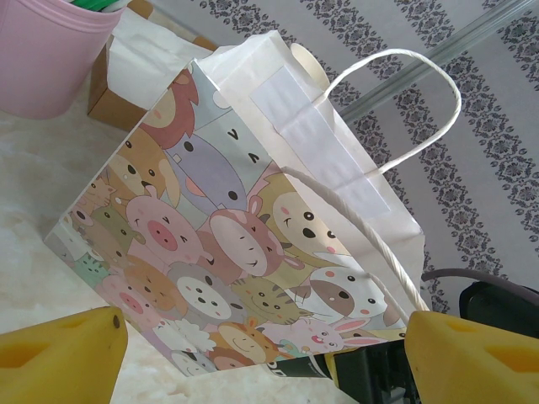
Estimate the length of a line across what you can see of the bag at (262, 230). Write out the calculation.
Real size ≈ 20.4 cm
Edges: (143, 119), (381, 342)
Apparent size = √((381 - 143)² + (342 - 119)²) = 326 px
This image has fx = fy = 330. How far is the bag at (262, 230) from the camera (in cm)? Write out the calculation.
Depth = focal length × real size / apparent size = 330 × 20.4 / 326 = 20.7 cm
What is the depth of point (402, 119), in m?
0.916
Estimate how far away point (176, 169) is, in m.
0.195
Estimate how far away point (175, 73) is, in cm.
49.4
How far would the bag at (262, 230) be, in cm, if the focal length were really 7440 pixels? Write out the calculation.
Depth = focal length × real size / apparent size = 7440 × 20.4 / 326 = 465.6 cm
